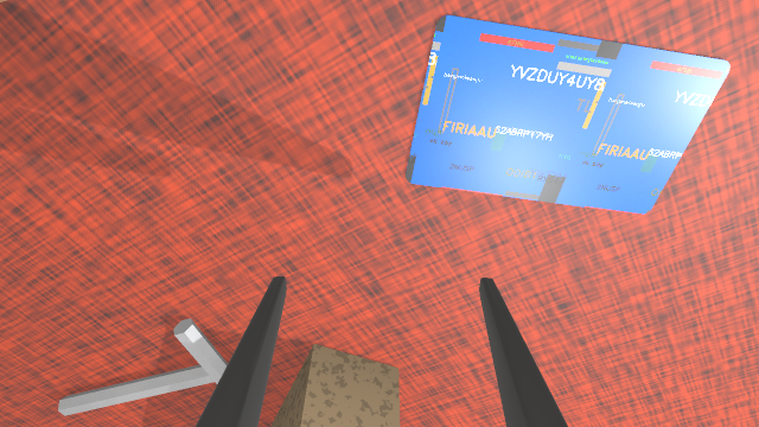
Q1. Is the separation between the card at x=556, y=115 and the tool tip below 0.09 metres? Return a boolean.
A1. True

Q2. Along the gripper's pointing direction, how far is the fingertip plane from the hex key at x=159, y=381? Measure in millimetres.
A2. About 38 millimetres along the axis.

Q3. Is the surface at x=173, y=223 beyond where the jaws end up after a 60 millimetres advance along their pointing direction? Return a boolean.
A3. False

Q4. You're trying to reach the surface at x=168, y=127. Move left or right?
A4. I'm going with left.

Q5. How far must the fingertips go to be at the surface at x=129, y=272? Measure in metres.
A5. Approximately 0.111 metres.

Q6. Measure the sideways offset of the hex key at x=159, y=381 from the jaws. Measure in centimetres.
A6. It's 10.0 centimetres to the left.

